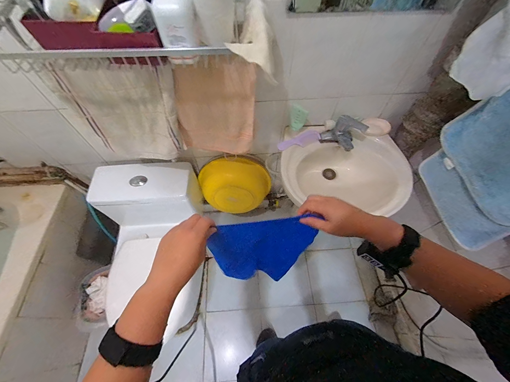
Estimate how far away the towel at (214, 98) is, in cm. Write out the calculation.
Edges: (214, 55), (214, 151)
Physical size ≈ 29.6 cm
Size in the image = 151 − 55 = 96 px
Focal length ≈ 220 px
Distance = focal length × physical size ÷ size in the image = 220 × 29.6 ÷ 96 = 67.8 cm
